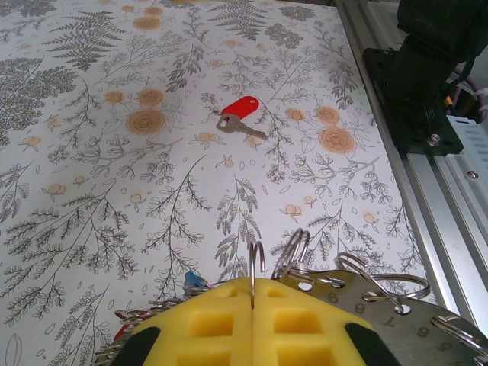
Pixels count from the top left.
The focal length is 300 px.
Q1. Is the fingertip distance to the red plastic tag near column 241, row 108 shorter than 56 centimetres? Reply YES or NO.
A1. YES

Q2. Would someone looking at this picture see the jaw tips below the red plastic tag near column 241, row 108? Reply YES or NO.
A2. YES

